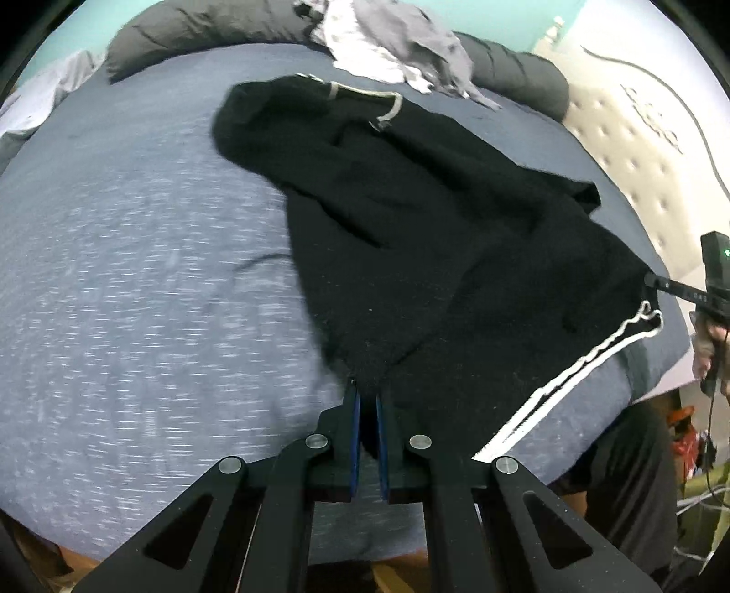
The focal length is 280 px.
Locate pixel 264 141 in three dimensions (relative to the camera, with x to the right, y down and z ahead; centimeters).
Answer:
(-12.0, -20.3, 27.6)

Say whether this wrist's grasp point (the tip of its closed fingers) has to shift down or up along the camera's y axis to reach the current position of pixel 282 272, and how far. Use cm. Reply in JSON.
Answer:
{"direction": "up", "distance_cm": 7.0}

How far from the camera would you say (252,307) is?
22.1cm

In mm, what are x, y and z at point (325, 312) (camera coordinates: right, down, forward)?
(-31, 0, 219)

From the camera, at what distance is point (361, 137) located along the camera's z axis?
33.1 centimetres

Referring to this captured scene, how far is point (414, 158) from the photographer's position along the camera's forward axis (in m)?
0.322

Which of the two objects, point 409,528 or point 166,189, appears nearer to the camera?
point 409,528

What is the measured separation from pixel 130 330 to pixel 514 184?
0.425 metres

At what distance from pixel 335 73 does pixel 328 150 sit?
0.421 m

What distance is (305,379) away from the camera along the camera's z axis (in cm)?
20.7

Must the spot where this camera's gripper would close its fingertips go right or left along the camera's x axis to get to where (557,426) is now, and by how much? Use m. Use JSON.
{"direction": "right", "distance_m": 0.216}

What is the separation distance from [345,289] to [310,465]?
173 millimetres

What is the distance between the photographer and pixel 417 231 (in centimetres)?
27.4

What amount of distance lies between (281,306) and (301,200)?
4.79 inches

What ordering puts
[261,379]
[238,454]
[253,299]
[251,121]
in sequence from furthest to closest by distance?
[251,121], [253,299], [261,379], [238,454]

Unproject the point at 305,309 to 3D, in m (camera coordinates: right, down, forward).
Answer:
(-0.050, -0.001, 0.234)

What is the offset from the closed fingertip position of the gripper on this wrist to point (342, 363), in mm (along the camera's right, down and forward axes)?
(-18, 6, 90)

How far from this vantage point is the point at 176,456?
15.0cm

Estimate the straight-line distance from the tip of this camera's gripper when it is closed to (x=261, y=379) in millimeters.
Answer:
103

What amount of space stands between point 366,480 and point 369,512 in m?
0.027

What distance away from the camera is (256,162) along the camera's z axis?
11.10 inches

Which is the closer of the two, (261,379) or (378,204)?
(261,379)

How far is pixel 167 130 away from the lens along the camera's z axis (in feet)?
0.919

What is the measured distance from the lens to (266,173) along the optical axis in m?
0.283

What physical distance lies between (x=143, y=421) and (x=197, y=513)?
16.5 cm

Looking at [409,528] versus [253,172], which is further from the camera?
[253,172]

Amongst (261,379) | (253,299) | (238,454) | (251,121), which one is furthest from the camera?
(251,121)
